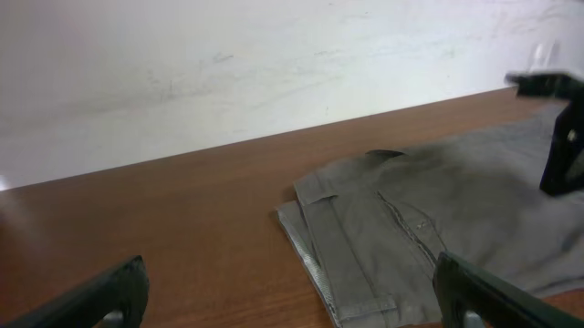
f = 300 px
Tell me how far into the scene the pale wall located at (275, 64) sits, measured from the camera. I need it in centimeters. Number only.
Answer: 56.8
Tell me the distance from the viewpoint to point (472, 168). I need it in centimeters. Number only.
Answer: 41.9
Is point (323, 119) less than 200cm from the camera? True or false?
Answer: true
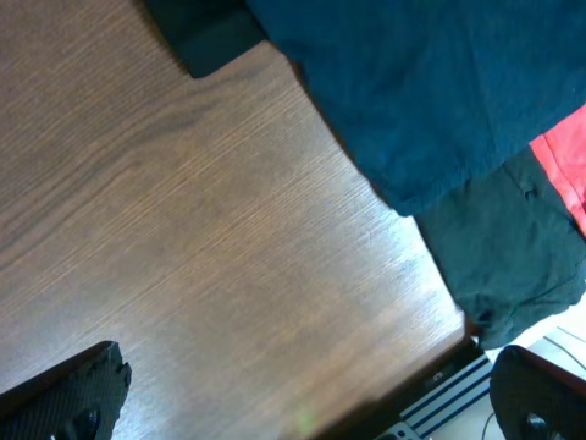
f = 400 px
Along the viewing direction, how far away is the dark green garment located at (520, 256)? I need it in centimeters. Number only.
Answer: 33.5
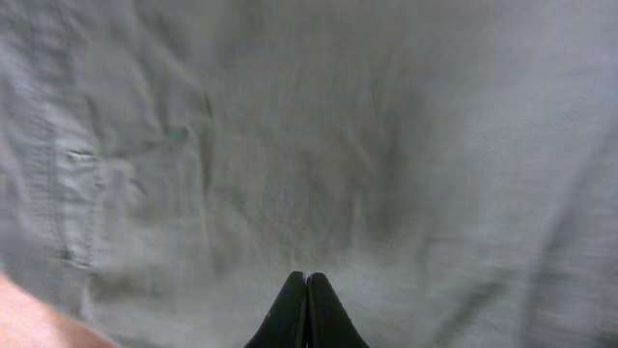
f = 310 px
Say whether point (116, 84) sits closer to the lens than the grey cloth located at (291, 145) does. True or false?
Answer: false
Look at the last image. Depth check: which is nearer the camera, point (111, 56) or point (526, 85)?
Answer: point (526, 85)
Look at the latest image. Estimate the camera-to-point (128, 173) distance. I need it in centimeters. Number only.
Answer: 16.8
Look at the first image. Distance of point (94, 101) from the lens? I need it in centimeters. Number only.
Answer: 55.9
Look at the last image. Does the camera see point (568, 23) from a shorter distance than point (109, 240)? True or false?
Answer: true
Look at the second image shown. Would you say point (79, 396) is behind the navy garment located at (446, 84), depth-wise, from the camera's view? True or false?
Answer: false
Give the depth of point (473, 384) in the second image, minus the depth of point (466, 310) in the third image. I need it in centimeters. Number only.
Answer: 25.6
